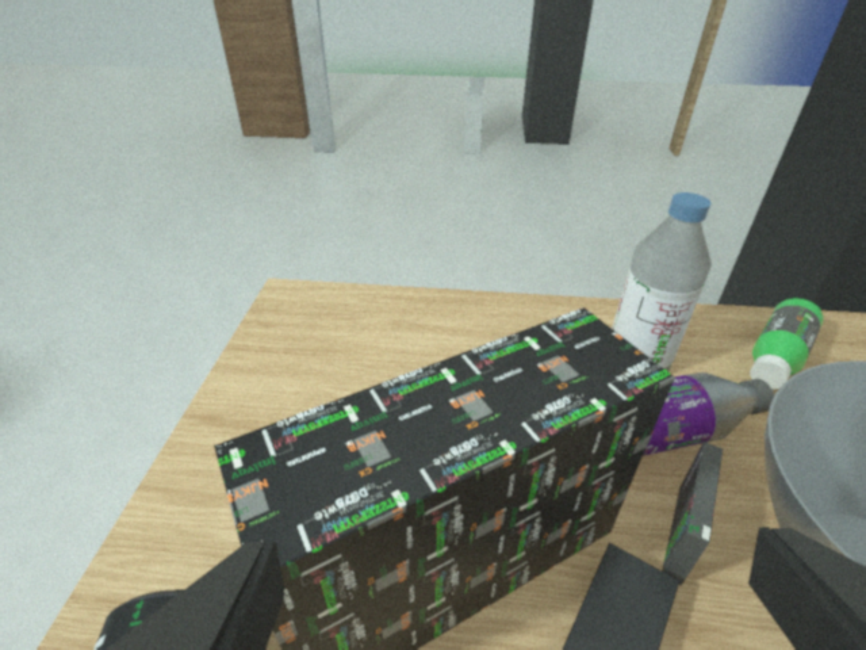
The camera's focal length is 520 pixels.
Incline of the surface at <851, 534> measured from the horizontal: 0°
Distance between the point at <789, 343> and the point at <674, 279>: 15.4 centimeters
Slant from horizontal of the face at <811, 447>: 59°
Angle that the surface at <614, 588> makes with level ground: 0°
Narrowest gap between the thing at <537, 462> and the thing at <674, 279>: 14.1 centimeters
